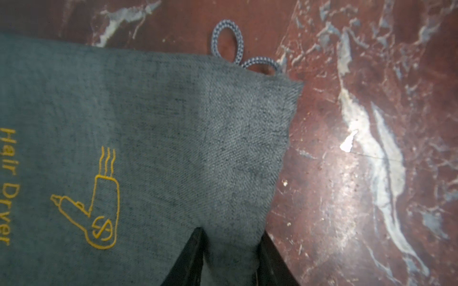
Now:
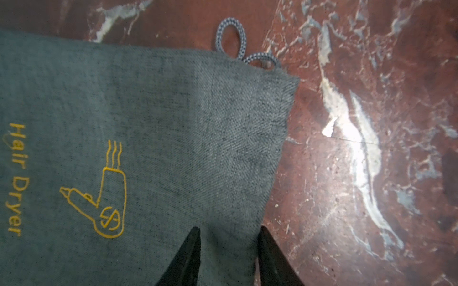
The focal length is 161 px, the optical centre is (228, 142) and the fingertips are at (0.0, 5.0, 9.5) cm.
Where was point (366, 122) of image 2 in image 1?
[389, 137]
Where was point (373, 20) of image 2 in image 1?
[399, 28]
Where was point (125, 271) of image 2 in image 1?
[117, 284]
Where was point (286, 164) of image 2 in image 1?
[300, 180]
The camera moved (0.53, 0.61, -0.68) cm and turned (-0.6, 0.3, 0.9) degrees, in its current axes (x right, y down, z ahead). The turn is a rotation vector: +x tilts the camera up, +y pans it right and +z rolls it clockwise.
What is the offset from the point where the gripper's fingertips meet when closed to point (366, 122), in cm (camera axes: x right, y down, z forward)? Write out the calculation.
Same point in image 1: (389, 137)
Lens distortion: small
Without the rotation = (389, 137) rotated by (0.6, -0.3, -0.9) degrees = (387, 133)
Shift in x = 387 - 366 = 21 px
Pixels from centre = 387 - 228 = 159 px
Depth = (focal length · move right - pixels from centre · move ahead) / shift = (161 · 0.53 - 159 · (-0.68)) / 21 = (85.33 - (-108.12)) / 21 = 193.45 / 21 = 9.2 cm
Right of the camera = (x - centre x) · depth / focal length = (366 - 228) · 9.2 / 161 = 7.9 cm
Down from the camera = (y - centre y) · depth / focal length = (122 - 142) · 9.2 / 161 = -1.1 cm
Offset = (right, down, depth) - fingertips = (7.9, -1.1, 9.2) - (0.0, 5.0, 9.5) = (7.9, -6.1, -0.3) cm
Is that point where the fingertips would close? no
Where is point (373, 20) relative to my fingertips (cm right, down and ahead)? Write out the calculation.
Same point in image 1: (399, 28)
Lens distortion: small
Without the rotation = (399, 28) rotated by (0.6, -0.3, -0.9) degrees = (397, 23)
Shift in x = 397 - 373 = 24 px
Pixels from centre = 397 - 228 = 169 px
Depth = (focal length · move right - pixels from centre · move ahead) / shift = (161 · 0.53 - 169 · (-0.68)) / 24 = (85.33 - (-114.92)) / 24 = 200.25 / 24 = 8.3 cm
Right of the camera ≈ 7.5 cm
Down from the camera ≈ -5.9 cm
Offset = (right, down, depth) - fingertips = (7.5, -5.9, 8.3) - (0.0, 5.0, 9.5) = (7.5, -10.9, -1.2) cm
Is that point where the fingertips would close? no
